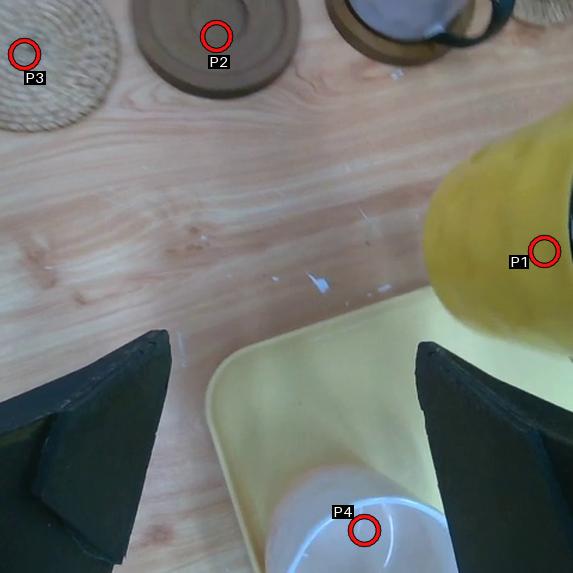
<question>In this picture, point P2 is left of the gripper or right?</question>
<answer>left</answer>
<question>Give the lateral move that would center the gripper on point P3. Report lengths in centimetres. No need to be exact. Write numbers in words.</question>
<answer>left: seventeen centimetres</answer>
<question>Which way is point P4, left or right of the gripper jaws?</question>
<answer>right</answer>
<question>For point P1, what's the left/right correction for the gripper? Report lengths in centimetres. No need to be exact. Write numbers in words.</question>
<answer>right: seven centimetres</answer>
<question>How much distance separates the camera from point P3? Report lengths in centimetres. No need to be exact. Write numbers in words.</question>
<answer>twenty-eight centimetres</answer>
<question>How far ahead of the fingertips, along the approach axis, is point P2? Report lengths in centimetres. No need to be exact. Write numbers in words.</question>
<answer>twenty-four centimetres</answer>
